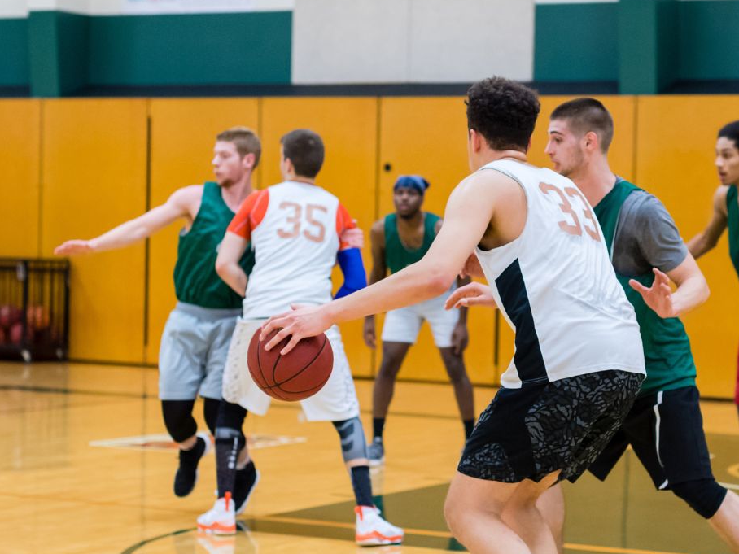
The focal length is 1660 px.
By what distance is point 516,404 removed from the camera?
14.2ft

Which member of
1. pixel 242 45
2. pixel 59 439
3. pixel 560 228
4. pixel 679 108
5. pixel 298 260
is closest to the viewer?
pixel 560 228

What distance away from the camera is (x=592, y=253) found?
4395 mm

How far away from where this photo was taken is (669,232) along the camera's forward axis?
5.01 m

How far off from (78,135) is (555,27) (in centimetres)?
452

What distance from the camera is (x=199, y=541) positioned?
6746 mm

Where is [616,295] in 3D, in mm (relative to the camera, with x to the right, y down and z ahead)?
(660, 50, 4429)

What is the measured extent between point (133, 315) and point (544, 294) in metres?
11.2

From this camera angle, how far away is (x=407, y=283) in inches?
156

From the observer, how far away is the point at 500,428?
4311 mm

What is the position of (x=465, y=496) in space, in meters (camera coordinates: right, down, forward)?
(0.25, 0.57, 4.33)

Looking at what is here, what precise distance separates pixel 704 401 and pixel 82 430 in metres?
5.30

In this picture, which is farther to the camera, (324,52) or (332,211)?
(324,52)

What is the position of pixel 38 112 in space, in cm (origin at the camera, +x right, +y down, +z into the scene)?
(-309, -154, 1560)

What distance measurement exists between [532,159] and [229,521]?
7.01 meters

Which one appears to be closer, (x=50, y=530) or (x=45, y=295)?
(x=50, y=530)

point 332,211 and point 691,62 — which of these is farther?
point 691,62

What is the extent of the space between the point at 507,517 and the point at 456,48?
10300mm

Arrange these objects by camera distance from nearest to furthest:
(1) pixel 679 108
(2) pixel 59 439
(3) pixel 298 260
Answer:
(3) pixel 298 260
(2) pixel 59 439
(1) pixel 679 108

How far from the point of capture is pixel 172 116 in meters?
15.0

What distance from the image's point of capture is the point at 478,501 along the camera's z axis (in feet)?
14.2

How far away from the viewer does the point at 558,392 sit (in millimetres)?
4296

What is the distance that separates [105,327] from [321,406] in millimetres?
8859
